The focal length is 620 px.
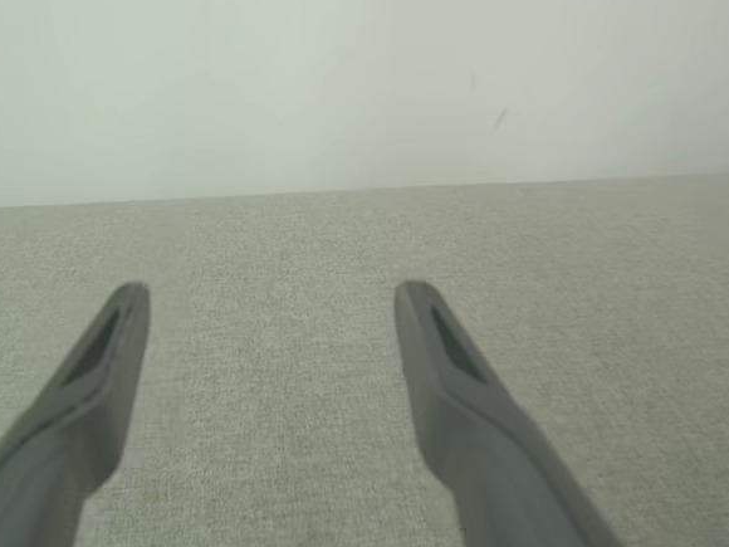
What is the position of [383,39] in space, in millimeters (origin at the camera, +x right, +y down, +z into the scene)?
(17, -212, 569)

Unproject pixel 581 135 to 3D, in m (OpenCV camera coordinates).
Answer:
(0.216, -0.139, 0.658)

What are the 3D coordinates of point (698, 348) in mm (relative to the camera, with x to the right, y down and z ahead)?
(146, 34, 292)

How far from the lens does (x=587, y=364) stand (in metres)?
0.28

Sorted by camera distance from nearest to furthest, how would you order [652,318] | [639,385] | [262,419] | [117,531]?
[117,531] → [262,419] → [639,385] → [652,318]

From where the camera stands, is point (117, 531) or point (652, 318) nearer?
point (117, 531)

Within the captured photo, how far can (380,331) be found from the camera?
0.28m

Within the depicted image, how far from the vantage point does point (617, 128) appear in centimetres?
66.1

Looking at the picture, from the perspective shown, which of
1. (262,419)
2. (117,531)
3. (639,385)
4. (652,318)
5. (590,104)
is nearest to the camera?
(117,531)

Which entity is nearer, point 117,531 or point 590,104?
point 117,531

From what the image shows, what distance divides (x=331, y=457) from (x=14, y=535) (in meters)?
0.17

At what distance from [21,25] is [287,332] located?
41.5 cm

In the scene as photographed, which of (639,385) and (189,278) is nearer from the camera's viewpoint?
(639,385)

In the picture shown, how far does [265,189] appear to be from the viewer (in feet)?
2.02

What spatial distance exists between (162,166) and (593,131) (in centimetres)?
43.2

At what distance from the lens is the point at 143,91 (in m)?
0.54

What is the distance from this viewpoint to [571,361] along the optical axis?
0.907 ft

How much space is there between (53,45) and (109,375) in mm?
529

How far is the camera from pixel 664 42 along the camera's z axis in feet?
2.05

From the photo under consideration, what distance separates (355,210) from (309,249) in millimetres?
67

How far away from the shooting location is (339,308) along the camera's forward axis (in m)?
0.30

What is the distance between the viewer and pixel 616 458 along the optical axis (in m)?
0.23

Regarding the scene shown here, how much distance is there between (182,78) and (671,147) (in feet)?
1.64
